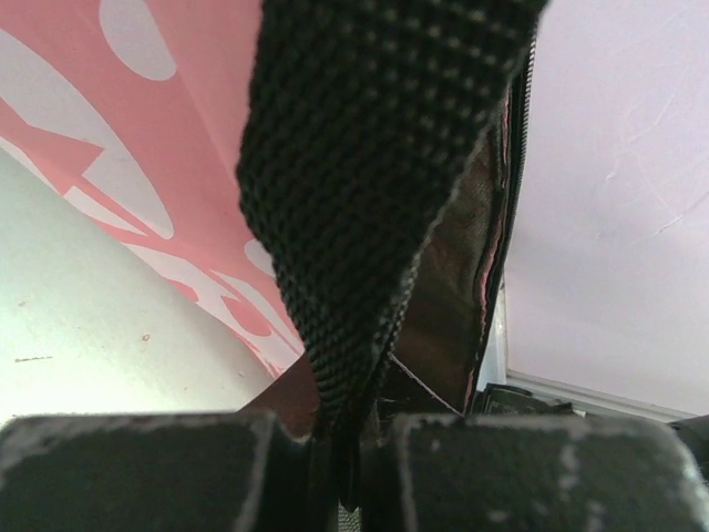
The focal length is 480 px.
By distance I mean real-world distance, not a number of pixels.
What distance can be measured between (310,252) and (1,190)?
20.2 cm

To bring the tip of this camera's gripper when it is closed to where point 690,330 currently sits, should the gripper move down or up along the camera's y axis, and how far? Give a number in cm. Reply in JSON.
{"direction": "down", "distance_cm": 8.0}

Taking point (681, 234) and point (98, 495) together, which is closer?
point (98, 495)

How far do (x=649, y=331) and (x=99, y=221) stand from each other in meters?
0.799

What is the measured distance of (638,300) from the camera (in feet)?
2.398

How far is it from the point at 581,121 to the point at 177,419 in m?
0.701

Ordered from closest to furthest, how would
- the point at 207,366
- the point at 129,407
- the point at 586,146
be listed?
the point at 129,407 < the point at 207,366 < the point at 586,146

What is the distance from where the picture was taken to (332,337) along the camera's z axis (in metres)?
0.073

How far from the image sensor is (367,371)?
7.3cm

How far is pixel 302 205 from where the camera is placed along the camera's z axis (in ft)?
0.205

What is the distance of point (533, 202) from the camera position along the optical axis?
726mm

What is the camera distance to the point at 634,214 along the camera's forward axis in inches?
26.05

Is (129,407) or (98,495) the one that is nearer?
(98,495)

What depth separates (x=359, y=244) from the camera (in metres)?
0.063

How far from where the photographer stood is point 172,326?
28.3 centimetres

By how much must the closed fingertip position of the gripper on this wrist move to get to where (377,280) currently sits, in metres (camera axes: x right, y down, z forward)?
(0.005, -0.016, -0.084)

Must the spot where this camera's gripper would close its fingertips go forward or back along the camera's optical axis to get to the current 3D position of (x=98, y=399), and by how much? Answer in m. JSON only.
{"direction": "forward", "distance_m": 0.101}

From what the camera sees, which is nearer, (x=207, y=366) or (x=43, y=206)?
(x=43, y=206)

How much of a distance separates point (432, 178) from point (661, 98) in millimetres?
654

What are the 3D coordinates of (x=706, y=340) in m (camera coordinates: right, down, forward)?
(0.533, 0.113, 0.713)

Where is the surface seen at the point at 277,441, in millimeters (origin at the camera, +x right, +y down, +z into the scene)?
(-6, 15, 40)

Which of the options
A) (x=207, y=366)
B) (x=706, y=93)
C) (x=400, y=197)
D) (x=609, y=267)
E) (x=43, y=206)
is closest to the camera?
(x=400, y=197)

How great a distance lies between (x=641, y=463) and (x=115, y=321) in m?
0.266

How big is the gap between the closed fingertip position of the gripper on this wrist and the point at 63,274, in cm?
16.1

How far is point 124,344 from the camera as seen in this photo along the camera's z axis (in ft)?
0.849

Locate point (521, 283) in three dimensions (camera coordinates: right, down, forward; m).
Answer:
(0.287, 0.030, 0.819)

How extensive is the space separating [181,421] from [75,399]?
25.0cm
